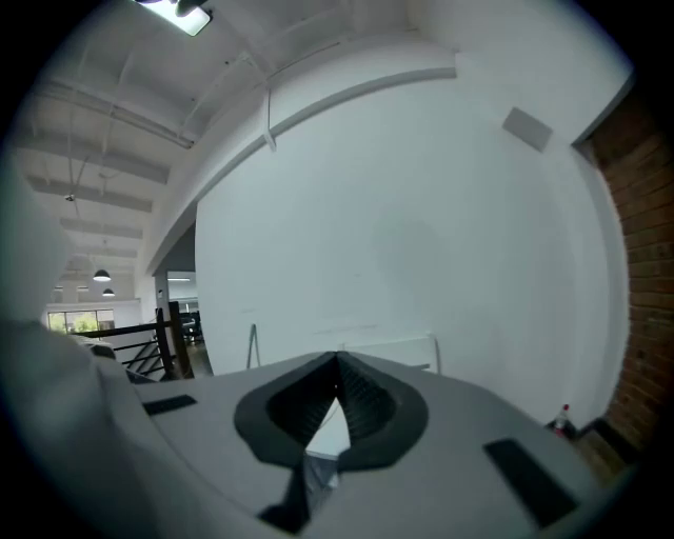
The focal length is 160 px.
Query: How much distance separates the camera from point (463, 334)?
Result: ~45.0 centimeters.
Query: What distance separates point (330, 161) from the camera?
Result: ~65.3 centimeters.
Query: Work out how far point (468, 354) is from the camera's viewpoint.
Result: ~43.5 centimeters.
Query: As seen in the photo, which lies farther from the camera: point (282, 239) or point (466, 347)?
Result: Point (282, 239).
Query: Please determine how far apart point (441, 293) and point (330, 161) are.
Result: ~73.1 centimeters.
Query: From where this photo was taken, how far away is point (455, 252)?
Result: ~47.3 centimeters.
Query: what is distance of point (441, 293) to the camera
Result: ~48.8 centimeters.
